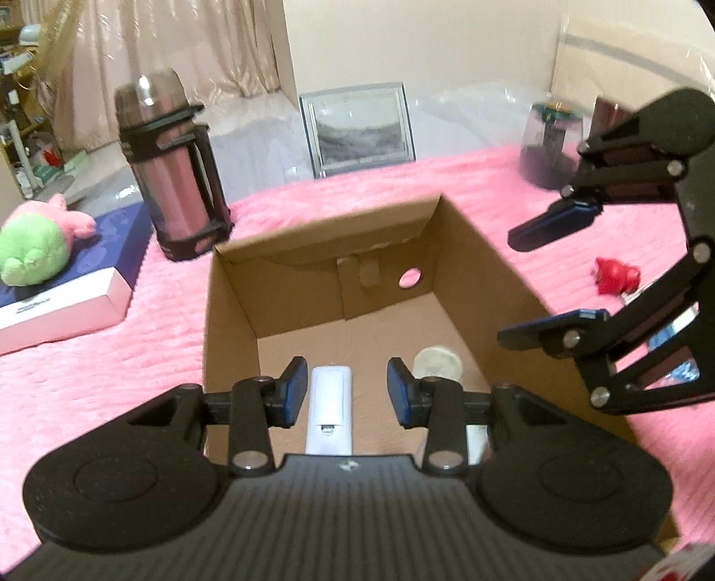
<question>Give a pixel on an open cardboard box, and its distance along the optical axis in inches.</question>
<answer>[233, 313], 11 inches</answer>
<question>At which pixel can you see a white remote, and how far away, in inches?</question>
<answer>[331, 398], 11 inches</answer>
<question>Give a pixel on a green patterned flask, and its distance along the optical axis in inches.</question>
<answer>green patterned flask not visible</answer>
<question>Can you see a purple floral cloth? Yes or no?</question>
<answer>no</answer>
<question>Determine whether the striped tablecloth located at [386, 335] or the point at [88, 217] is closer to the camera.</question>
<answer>no striped tablecloth visible</answer>
